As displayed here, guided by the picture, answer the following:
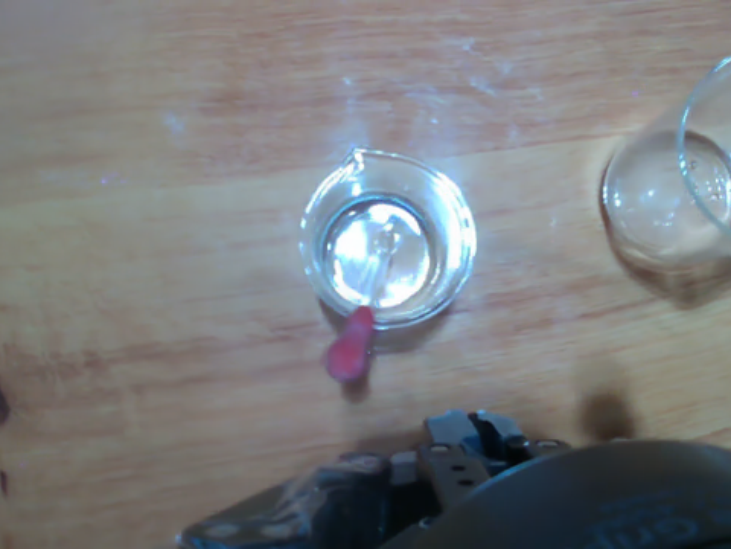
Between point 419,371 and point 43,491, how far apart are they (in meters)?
0.208

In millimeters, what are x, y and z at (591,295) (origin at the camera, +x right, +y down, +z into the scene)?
(118, 11, 363)

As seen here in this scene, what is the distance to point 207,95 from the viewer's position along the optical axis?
1.219ft

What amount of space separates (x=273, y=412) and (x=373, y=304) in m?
0.078

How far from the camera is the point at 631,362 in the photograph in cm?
36.1

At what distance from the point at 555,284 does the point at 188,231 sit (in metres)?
0.196

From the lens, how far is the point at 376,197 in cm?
35.6

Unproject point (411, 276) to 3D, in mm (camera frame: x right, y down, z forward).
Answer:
(24, 1, 360)

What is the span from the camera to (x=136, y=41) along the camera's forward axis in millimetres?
374

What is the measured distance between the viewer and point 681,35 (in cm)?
37.0

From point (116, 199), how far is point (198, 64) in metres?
0.085

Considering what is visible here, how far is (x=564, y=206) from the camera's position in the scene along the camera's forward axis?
36.6 cm

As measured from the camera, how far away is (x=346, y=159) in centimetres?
36.8

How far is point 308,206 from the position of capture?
14.35 inches

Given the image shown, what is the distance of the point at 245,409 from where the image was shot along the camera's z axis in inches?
14.25

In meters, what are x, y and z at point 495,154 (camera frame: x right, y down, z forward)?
(0.069, -0.063, 0.368)

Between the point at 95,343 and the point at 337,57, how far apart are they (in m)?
0.201

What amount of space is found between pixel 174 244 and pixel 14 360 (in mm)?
105
